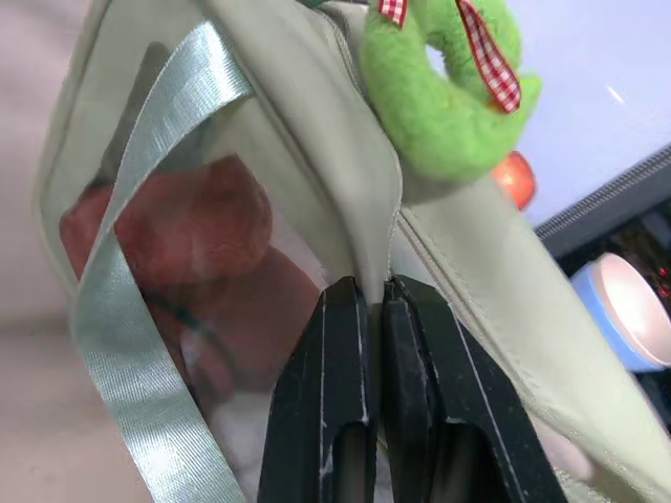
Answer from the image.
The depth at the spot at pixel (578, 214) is 744 millimeters.
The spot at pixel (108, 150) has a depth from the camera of 144 millimeters.
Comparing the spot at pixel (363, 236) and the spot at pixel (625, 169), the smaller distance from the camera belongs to the spot at pixel (363, 236).
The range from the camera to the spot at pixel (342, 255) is 92 millimeters.
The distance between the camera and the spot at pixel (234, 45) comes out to 93 millimeters.
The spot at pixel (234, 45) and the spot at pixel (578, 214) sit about 803 millimeters from each other.
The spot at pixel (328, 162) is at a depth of 88 millimeters.
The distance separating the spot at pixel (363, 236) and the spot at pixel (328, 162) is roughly 17 millimeters.
